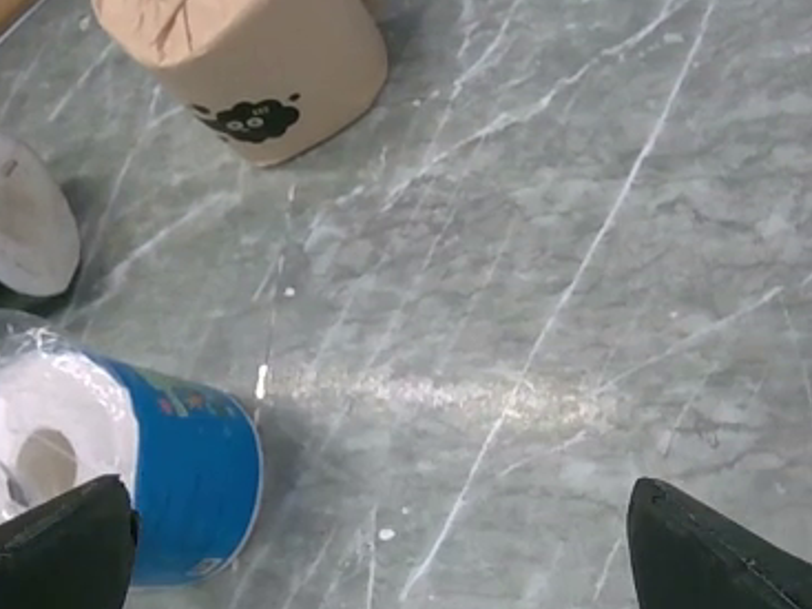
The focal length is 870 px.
### Would you say the roll located at (60, 419) is left or right of the gripper?
a: right
b: left
b

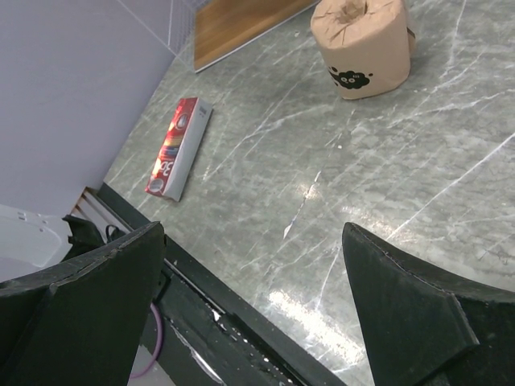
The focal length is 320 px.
### Would you say the tan-brown paper-wrapped roll located at (360, 34) is left or right of the gripper?
a: left
b: right
b

